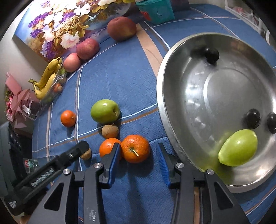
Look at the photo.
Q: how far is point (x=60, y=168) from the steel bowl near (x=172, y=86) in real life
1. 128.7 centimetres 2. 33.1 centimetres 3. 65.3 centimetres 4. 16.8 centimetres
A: 4.
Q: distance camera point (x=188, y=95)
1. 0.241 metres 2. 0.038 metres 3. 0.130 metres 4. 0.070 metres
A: 3.
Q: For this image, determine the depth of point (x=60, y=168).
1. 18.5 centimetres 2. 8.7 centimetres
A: 2.
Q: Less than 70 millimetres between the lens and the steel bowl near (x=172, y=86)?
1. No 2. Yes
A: 1.
